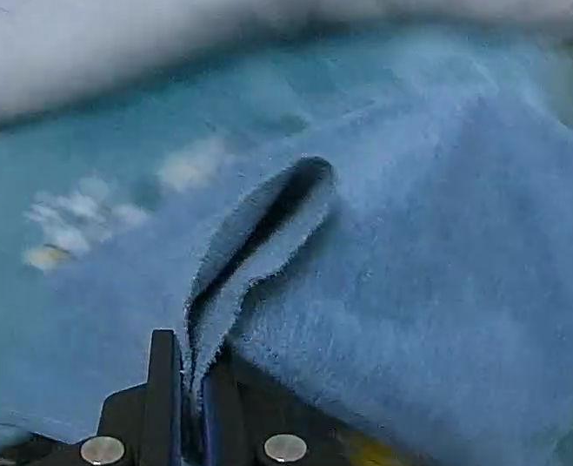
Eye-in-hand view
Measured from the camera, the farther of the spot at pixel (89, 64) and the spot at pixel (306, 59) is the spot at pixel (89, 64).
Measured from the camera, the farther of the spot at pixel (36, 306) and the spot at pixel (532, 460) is the spot at pixel (36, 306).
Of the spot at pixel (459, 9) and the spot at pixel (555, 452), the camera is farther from the spot at pixel (459, 9).
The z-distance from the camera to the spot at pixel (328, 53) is 0.315 m.
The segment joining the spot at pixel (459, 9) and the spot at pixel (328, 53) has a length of 0.089 m.
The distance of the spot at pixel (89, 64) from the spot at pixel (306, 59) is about 0.174 m.
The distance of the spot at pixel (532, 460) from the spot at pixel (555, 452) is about 0.025 m.
